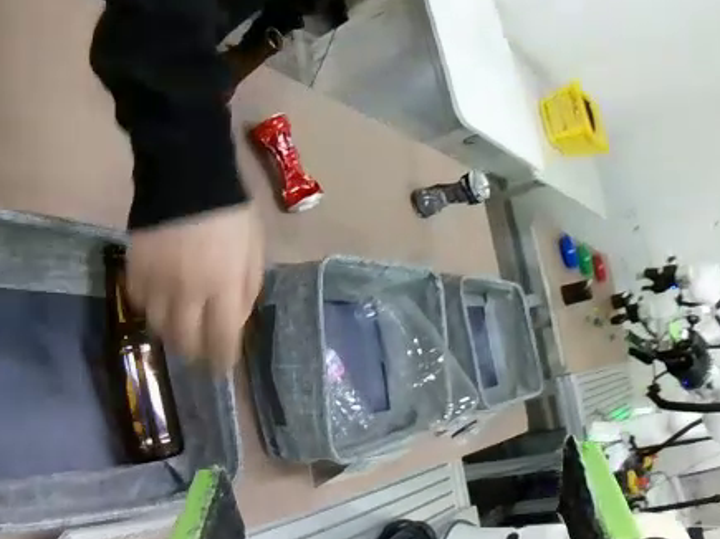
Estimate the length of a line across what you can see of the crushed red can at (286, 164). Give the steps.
Real size: about 12.5 cm
Edge pixels: (265, 121), (308, 209)
Apparent size = sqrt((308 - 265)^2 + (209 - 121)^2) = 98 px
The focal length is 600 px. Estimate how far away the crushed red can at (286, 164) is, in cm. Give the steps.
Depth = focal length * real size / apparent size = 600 * 12.5 / 98 = 76.5 cm
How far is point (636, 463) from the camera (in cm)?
231.8
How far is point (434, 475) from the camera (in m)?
1.15
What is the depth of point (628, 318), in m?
2.68
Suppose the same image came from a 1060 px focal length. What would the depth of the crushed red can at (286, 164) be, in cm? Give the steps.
Depth = focal length * real size / apparent size = 1060 * 12.5 / 98 = 135.2 cm
